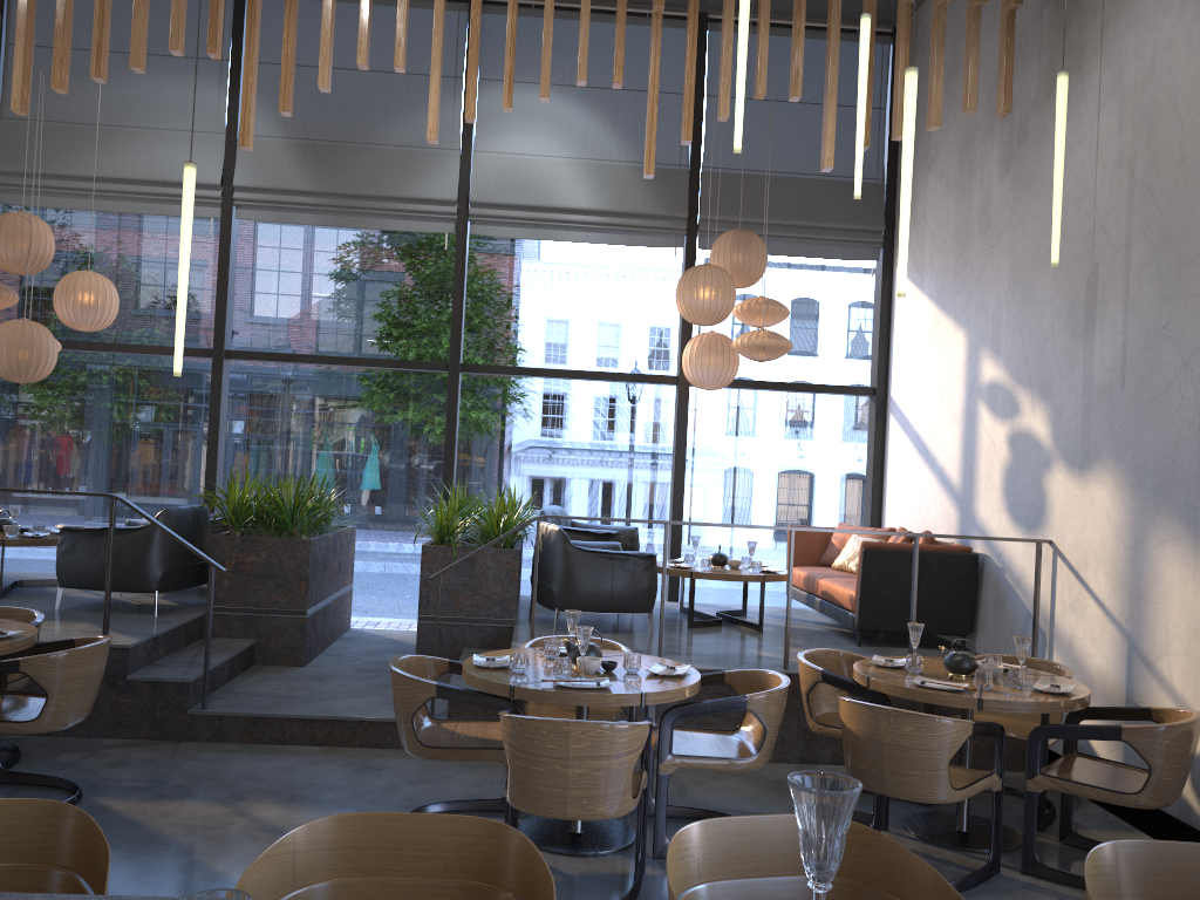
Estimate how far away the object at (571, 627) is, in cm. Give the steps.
Edge pixels: (573, 609), (573, 646)
Physical size ≈ 18.1 cm
Size in the image = 646 - 609 = 37 px
Focal length ≈ 1040 px
Depth = focal length * physical size / size in the image = 1040 * 18.1 / 37 = 508.8 cm
